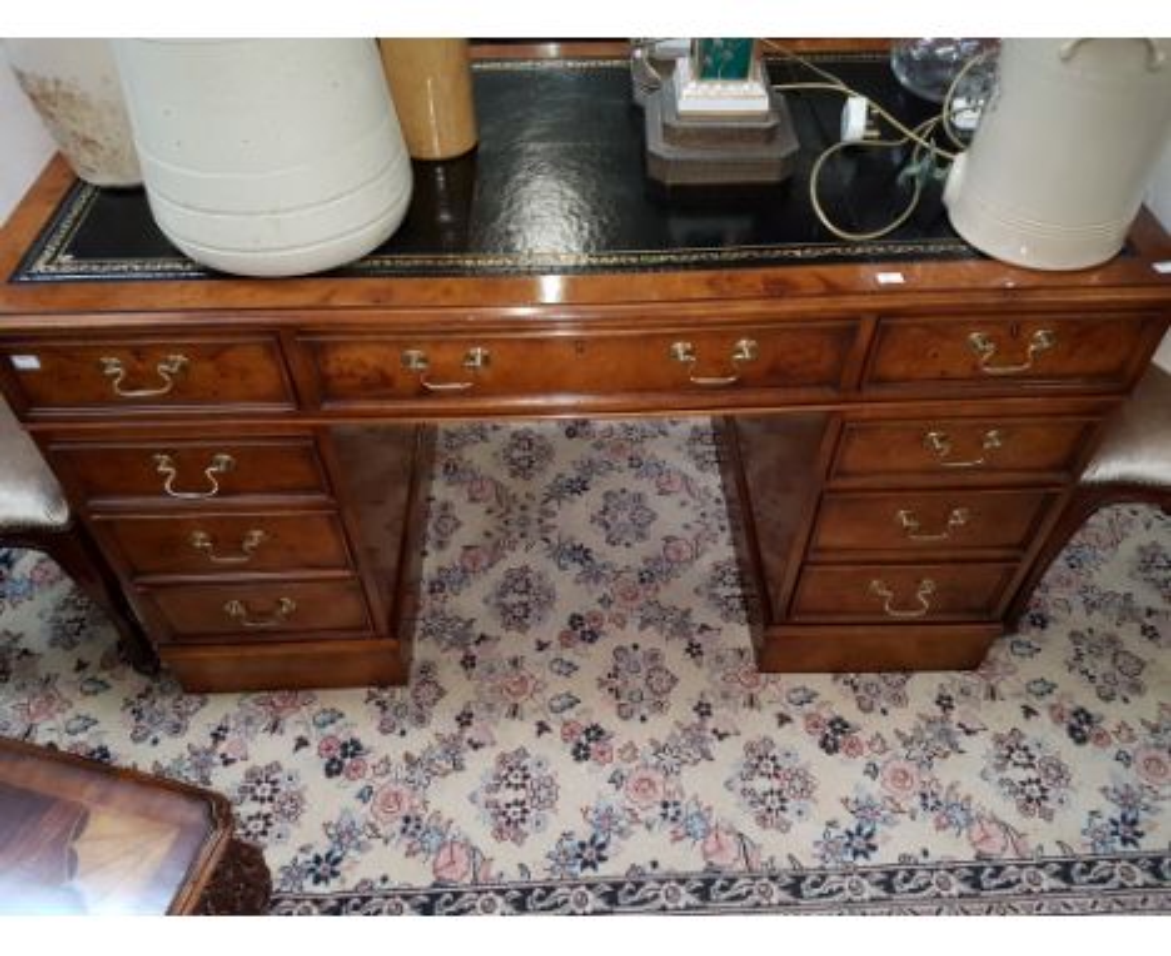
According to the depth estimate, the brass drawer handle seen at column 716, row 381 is 1.37 m from the camera.
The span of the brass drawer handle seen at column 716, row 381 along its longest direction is 0.10 m.
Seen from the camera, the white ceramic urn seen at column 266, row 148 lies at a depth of 1.17 m.
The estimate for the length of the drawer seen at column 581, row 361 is 0.62 m.
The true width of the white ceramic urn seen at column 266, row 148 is 0.31 m.
